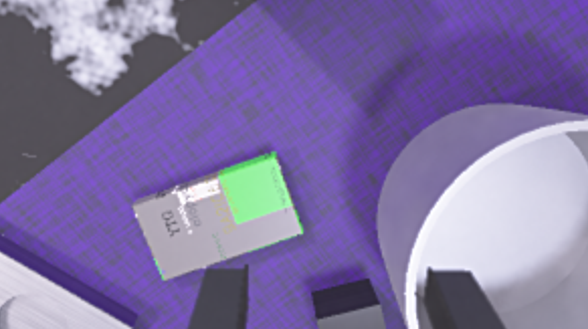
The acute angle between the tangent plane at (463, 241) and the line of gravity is 90°.
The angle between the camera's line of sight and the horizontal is 77°.
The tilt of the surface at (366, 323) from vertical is 90°.
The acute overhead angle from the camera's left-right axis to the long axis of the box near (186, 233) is 19°.
